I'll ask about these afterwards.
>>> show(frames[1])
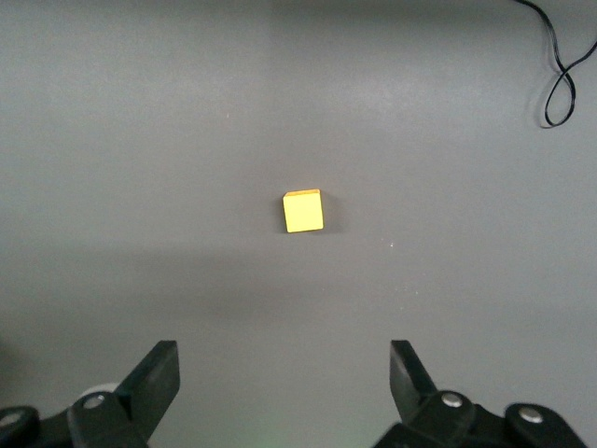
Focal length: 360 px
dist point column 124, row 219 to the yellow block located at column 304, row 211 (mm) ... 288
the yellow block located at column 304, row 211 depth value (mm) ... 498
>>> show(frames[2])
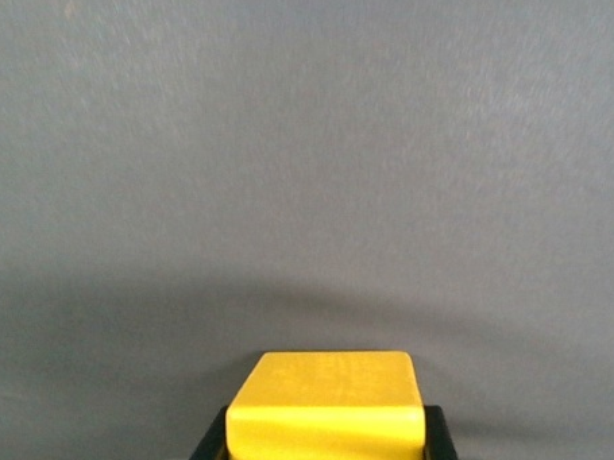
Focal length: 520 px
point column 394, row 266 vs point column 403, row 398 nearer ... point column 403, row 398
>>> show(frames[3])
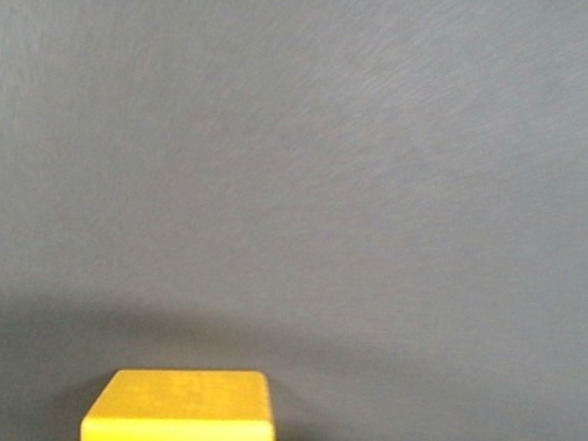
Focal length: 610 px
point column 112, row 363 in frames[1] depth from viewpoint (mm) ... 616
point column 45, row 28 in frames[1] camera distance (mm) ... 509
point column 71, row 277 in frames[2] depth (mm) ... 187
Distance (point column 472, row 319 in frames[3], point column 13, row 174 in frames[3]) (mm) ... 159
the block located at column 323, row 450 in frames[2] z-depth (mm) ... 127
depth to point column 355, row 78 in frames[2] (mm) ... 178
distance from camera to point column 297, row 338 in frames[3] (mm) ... 201
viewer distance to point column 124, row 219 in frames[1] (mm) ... 562
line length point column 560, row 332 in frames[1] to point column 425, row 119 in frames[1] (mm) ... 403
